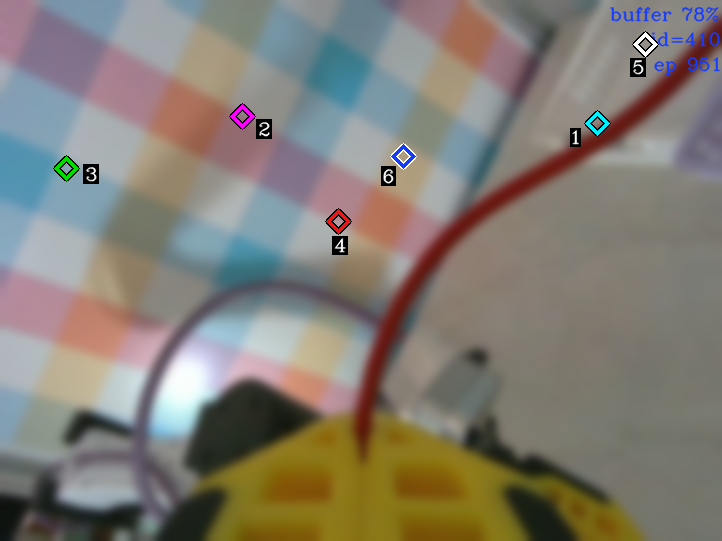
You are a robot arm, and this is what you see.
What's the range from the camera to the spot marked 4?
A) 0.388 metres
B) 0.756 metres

B)

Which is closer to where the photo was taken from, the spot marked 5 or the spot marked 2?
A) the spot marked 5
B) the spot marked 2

A)

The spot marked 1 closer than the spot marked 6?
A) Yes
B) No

A)

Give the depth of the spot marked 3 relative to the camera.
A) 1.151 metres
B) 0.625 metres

B)

